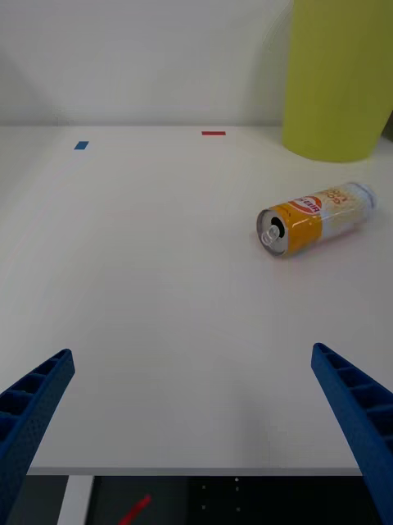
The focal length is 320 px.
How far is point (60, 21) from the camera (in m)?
0.537
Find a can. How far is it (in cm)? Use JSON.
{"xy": [298, 225], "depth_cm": 32.0}
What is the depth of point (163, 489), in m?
0.197
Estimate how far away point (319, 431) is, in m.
0.213
